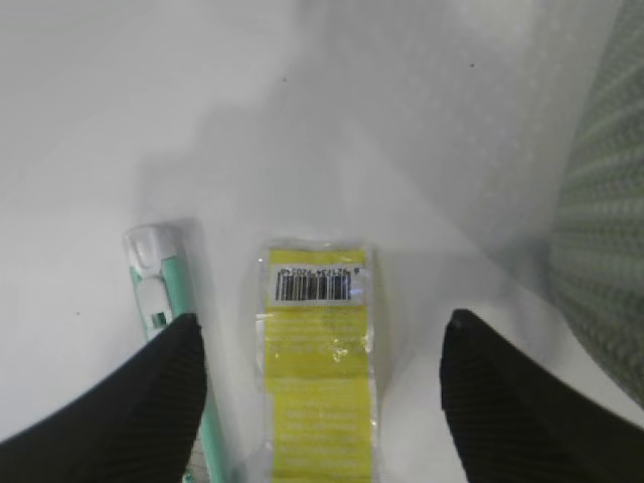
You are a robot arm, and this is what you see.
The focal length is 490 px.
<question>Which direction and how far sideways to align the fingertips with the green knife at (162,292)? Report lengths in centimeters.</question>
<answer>left 5.0 cm</answer>
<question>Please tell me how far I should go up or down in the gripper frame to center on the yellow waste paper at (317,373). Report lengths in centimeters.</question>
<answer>down 3.5 cm</answer>
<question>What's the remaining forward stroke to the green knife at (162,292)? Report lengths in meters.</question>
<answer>0.040 m</answer>
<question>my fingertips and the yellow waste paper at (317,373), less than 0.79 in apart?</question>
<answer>no</answer>
